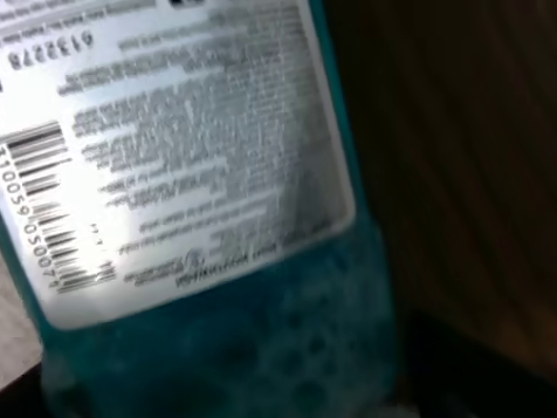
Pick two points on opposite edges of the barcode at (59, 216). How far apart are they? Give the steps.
Physical size ≈ 2.8 cm
Edges: (27, 129), (86, 286)
Size in the image = √((86 − 27)² + (286 − 129)²) = 168 px
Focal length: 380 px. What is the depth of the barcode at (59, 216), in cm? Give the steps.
Depth = focal length × physical size ÷ size in the image = 380 × 2.8 ÷ 168 = 6.3 cm
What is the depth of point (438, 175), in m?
0.107
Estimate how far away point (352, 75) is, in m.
0.099
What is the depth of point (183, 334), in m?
0.069
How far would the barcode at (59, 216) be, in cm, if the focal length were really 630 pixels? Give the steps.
Depth = focal length × physical size ÷ size in the image = 630 × 2.8 ÷ 168 = 10.5 cm
